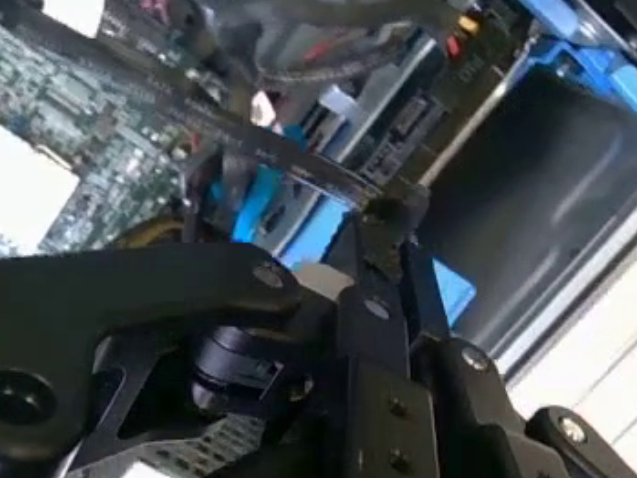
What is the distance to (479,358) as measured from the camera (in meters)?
0.123

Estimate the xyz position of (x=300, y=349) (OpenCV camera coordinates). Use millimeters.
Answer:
(-3, 17, 109)

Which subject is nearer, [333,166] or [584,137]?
[333,166]

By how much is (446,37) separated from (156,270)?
0.369 feet

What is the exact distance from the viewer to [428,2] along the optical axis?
0.582 ft

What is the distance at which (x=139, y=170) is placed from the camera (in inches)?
12.80

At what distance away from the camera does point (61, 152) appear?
32.0 centimetres

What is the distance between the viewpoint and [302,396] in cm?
11.0

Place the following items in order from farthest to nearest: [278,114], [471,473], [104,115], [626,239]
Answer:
1. [104,115]
2. [278,114]
3. [626,239]
4. [471,473]

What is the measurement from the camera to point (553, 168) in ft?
0.814

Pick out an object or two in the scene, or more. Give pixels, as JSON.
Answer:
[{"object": "thin dark disk wire", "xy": [289, 154]}]

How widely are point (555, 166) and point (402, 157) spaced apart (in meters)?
0.077

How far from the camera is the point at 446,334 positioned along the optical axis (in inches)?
5.15

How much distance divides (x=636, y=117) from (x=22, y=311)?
0.653ft

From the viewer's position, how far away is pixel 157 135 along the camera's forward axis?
32.1 centimetres

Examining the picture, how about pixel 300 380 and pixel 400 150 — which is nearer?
pixel 300 380

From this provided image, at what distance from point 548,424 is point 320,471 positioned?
4.4cm

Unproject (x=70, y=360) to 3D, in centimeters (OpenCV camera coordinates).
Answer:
(-2.6, 1.3, 7.6)
